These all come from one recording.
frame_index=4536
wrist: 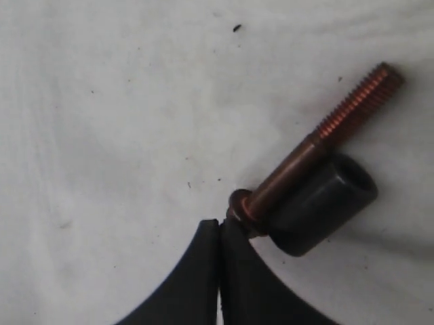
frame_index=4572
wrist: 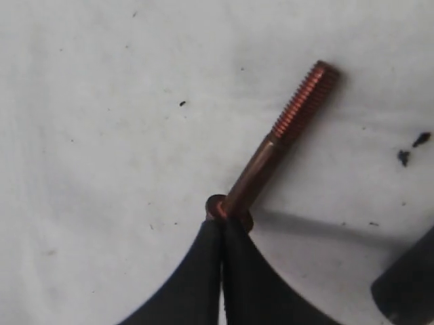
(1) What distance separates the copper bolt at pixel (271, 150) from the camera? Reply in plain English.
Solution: The copper bolt at pixel (271, 150) sits 0.107 meters from the camera.
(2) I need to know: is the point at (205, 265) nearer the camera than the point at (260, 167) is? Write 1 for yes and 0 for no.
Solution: 1
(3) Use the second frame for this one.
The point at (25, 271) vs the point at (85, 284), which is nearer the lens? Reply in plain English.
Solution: Between the point at (25, 271) and the point at (85, 284), the one more in the foreground is the point at (85, 284).
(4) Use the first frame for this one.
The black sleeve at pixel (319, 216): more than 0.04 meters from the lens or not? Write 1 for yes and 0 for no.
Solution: 1
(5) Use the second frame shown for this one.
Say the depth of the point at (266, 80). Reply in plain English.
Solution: The point at (266, 80) has a depth from the camera of 0.109 meters.
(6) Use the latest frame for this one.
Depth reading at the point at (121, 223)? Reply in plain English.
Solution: Seen from the camera, the point at (121, 223) lies at a depth of 0.174 meters.
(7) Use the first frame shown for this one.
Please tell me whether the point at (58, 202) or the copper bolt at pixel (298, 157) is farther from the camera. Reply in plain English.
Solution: Of the point at (58, 202) and the copper bolt at pixel (298, 157), the one farther from the camera is the point at (58, 202).
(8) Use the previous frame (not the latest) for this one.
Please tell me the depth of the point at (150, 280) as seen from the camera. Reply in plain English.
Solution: In camera coordinates, the point at (150, 280) has a depth of 0.170 meters.
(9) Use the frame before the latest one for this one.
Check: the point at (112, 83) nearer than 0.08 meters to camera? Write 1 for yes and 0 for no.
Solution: 0
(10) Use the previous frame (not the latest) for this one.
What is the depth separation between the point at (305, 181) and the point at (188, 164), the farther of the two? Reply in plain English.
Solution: The additional distance from the camera to the point at (188, 164), beyond the point at (305, 181), is 0.030 meters.
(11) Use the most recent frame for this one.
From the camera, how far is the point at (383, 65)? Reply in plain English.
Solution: The depth of the point at (383, 65) is 0.092 meters.
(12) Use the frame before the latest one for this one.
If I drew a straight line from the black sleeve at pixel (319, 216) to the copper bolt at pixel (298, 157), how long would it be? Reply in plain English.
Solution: The Euclidean distance from the black sleeve at pixel (319, 216) to the copper bolt at pixel (298, 157) measures 0.019 meters.
